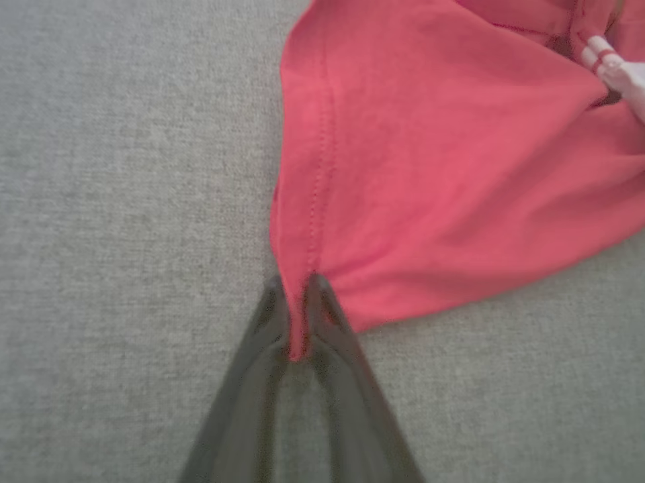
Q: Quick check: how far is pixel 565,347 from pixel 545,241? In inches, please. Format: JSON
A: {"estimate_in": 1.6}
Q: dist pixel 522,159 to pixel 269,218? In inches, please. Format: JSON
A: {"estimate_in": 3.8}
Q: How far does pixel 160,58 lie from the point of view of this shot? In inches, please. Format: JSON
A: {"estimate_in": 4.7}
